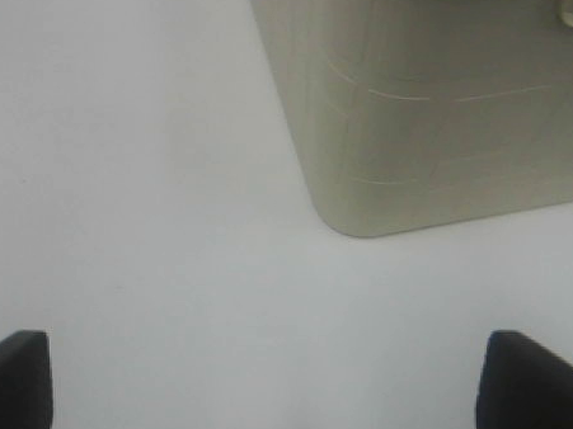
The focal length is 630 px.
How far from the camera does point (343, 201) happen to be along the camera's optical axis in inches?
13.98

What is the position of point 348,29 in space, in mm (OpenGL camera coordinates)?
(25, 73, -253)

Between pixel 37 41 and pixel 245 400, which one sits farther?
pixel 37 41

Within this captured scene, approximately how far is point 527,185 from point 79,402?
270 millimetres

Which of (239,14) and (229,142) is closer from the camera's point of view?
(229,142)

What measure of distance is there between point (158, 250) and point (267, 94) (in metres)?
0.144

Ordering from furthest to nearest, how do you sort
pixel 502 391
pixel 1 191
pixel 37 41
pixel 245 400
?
pixel 37 41 → pixel 1 191 → pixel 245 400 → pixel 502 391

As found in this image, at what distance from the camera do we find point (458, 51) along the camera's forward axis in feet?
0.790

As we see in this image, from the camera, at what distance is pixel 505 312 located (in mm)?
366

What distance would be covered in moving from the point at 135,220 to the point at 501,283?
0.221m

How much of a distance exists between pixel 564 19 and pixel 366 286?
18.8cm

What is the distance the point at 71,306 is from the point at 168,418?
0.085m

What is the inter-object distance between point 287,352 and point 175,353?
6.1 cm

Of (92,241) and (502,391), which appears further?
(92,241)

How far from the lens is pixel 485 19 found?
8.98 inches

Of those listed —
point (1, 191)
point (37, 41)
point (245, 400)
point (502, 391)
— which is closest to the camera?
point (502, 391)

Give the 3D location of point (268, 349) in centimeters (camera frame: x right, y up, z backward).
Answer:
(-1.0, -7.4, -34.8)

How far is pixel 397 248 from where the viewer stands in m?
0.386

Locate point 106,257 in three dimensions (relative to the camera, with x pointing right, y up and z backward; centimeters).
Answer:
(-10.7, -2.5, -37.4)

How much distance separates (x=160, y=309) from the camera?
1.173ft

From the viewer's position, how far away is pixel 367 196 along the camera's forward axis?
1.115ft

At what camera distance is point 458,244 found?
38.9cm

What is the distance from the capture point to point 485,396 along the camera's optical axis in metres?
0.121
